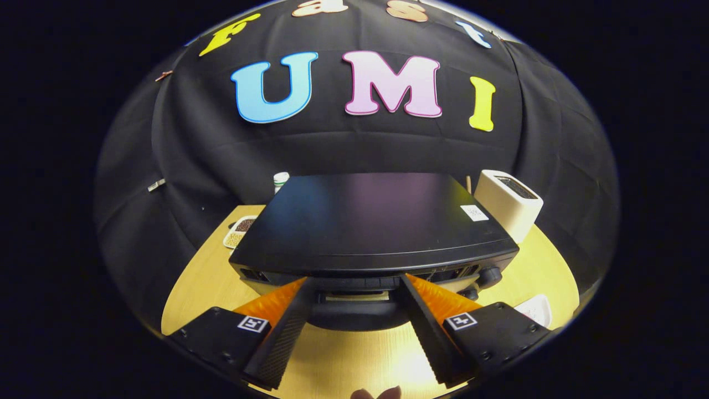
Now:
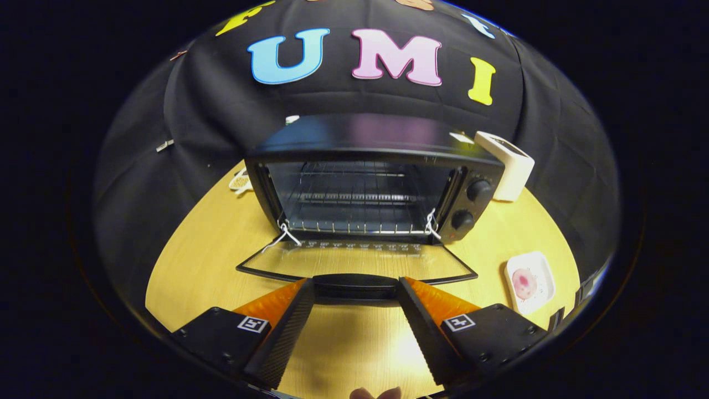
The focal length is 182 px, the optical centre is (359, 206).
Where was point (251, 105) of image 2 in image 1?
[240, 147]
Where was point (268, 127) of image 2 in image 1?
[261, 175]
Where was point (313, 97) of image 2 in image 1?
[304, 138]
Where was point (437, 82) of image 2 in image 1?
[437, 112]
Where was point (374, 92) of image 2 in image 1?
[369, 130]
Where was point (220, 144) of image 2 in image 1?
[212, 188]
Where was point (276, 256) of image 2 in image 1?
hidden
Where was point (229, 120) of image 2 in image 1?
[219, 163]
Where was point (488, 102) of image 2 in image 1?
[490, 128]
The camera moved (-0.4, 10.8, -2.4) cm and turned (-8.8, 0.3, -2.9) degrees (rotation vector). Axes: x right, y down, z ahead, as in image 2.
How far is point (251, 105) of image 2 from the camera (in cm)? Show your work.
In image 1: (240, 147)
Lens distortion: too large to triangulate
Depth by eye ≈ 52.6 cm
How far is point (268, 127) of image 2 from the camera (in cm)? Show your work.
In image 1: (261, 175)
Lens distortion: too large to triangulate
Depth by eye ≈ 61.8 cm
